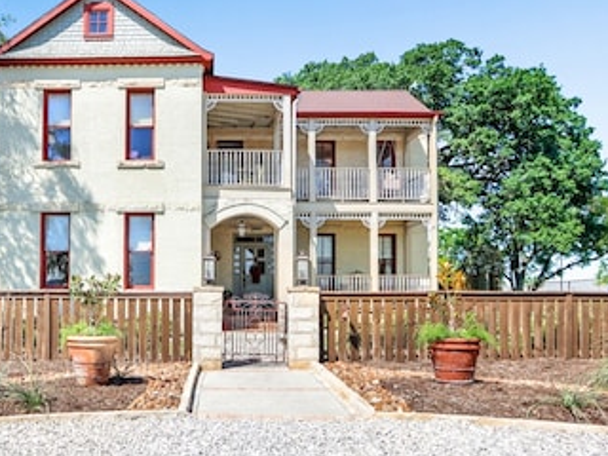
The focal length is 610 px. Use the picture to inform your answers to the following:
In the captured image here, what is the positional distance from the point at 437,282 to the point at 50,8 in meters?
14.3

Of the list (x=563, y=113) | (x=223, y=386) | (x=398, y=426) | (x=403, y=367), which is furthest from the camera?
(x=563, y=113)

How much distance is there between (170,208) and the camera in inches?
609

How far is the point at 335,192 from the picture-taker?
65.1ft

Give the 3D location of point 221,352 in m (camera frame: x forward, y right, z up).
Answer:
(10.07, -1.41, -2.11)

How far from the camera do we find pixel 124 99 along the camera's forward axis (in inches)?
612

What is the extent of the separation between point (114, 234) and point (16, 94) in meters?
4.52

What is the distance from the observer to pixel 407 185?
2040 centimetres

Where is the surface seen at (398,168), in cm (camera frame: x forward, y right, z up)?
(2039, 294, 190)

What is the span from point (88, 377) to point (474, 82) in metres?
23.5

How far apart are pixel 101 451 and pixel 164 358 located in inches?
211

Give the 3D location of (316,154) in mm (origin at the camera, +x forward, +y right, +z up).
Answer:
(21690, 343, 2528)

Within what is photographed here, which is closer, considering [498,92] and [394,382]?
[394,382]

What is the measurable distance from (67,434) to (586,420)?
18.0 ft

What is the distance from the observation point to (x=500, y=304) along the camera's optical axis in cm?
1139

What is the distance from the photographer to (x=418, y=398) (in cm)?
779

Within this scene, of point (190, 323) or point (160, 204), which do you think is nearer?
point (190, 323)

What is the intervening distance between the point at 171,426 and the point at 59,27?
42.2ft

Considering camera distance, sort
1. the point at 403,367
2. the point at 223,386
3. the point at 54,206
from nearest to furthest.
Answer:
1. the point at 223,386
2. the point at 403,367
3. the point at 54,206

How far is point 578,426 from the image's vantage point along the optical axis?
258 inches

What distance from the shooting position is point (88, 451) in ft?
16.8

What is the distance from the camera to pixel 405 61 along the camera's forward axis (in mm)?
30211
